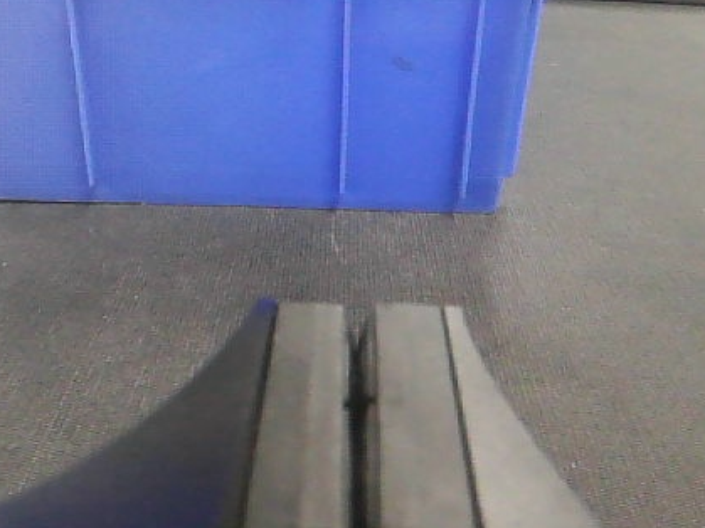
<question>i need the depth for the blue bin located at (209, 51)</question>
<answer>412 millimetres</answer>
<question>i need the depth for the point at (463, 424)</question>
<answer>92 millimetres</answer>
<question>i need the depth for the point at (54, 419)</question>
<answer>310 millimetres</answer>
<question>i need the depth for the point at (137, 401)</question>
<answer>319 millimetres</answer>
<question>i need the depth for the point at (21, 348)</question>
<answer>346 millimetres</answer>
<question>i need the depth for the point at (559, 488)</question>
<answer>82 millimetres</answer>
